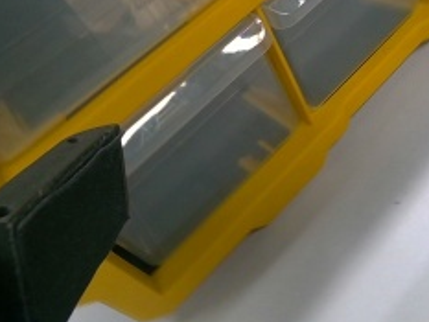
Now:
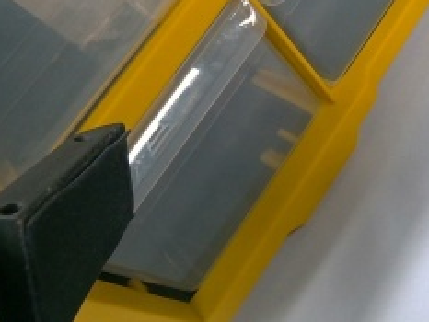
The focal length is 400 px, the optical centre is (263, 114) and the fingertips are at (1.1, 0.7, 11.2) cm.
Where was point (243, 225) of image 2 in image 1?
[212, 216]
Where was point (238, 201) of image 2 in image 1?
[211, 194]
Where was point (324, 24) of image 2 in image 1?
[316, 57]
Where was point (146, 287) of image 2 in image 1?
[117, 250]
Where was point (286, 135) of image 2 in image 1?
[264, 145]
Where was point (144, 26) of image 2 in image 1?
[164, 28]
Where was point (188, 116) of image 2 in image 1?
[177, 117]
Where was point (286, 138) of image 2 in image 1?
[263, 148]
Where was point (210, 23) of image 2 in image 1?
[225, 32]
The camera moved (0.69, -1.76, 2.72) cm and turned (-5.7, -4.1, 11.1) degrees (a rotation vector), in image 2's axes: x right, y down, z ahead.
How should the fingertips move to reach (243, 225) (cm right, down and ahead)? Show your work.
Match in image 1: (212, 216)
Lens distortion: small
Without the rotation = (212, 216) rotated by (5.7, 4.1, -11.1) degrees = (258, 179)
Shift in y = 179 - 225 = -46 px
Pixels from centre = 179 - 114 = 65 px
Depth = (focal length × move down - pixels from centre × move ahead) / shift = (400 × (-1.76) - 65 × 2.72) / (-46) = (-704 - 176.8) / (-46) = -880.8 / (-46) = 19.1 cm
Right of the camera = (x - centre x) × depth / focal length = (243 - 263) × 19.1 / 400 = -1.0 cm
Down from the camera = (y - centre y) × depth / focal length = (225 - 114) × 19.1 / 400 = 5.3 cm
From the fingertips = (right, down, depth) - fingertips = (-1.0, 5.3, 19.1) - (1.1, 0.7, 11.2) = (-2.1, 4.6, 7.9) cm
Between the fingers? no
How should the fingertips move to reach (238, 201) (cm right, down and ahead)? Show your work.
Match in image 1: (211, 194)
Lens distortion: small
Without the rotation = (211, 194) rotated by (5.7, 4.1, -11.1) degrees = (253, 159)
Shift in y = 159 - 201 = -42 px
Pixels from centre = 159 - 114 = 45 px
Depth = (focal length × move down - pixels from centre × move ahead) / shift = (400 × (-1.76) - 45 × 2.72) / (-42) = (-704 - 122.4) / (-42) = -826.4 / (-42) = 19.7 cm
Right of the camera = (x - centre x) × depth / focal length = (238 - 263) × 19.7 / 400 = -1.2 cm
Down from the camera = (y - centre y) × depth / focal length = (201 - 114) × 19.7 / 400 = 4.3 cm
From the fingertips = (right, down, depth) - fingertips = (-1.2, 4.3, 19.7) - (1.1, 0.7, 11.2) = (-2.3, 3.6, 8.5) cm
Between the fingers? no
